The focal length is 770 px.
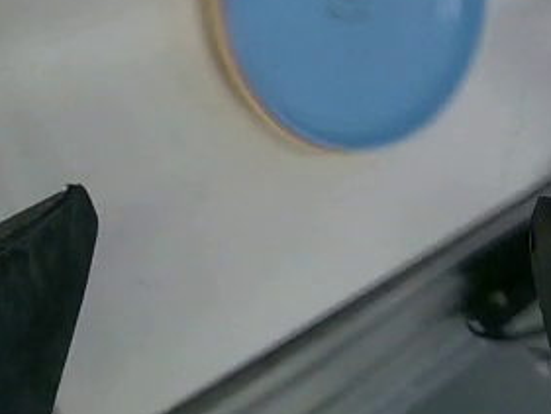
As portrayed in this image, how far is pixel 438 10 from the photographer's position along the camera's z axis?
510 mm

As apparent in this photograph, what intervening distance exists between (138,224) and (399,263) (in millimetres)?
212

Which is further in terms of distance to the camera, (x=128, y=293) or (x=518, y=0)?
(x=518, y=0)

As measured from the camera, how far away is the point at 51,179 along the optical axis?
0.396 m

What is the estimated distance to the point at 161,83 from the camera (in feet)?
1.397

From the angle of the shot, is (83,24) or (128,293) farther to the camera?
(128,293)

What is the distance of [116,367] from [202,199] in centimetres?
10.2

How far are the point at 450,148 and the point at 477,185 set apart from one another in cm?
4.7

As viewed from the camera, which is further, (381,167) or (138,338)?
(381,167)

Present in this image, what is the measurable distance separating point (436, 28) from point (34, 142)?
0.904 ft

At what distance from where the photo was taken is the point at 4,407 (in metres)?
0.120

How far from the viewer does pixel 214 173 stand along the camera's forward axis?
45.4 centimetres

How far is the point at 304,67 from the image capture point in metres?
0.462

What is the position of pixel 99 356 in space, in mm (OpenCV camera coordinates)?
(-92, 77, 425)

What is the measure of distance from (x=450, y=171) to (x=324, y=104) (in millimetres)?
156

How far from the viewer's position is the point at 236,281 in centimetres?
47.3

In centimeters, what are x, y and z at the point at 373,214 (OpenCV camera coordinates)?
(6.9, 0.5, 53.8)

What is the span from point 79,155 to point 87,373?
0.375ft

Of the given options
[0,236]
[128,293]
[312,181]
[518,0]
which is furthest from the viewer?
[518,0]

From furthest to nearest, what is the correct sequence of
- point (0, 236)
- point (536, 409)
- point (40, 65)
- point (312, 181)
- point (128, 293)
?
point (536, 409)
point (312, 181)
point (128, 293)
point (40, 65)
point (0, 236)

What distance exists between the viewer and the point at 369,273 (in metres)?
0.542

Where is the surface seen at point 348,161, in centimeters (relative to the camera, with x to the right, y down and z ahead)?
(5.0, -3.1, 51.7)

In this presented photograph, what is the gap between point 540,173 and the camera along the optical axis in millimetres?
660
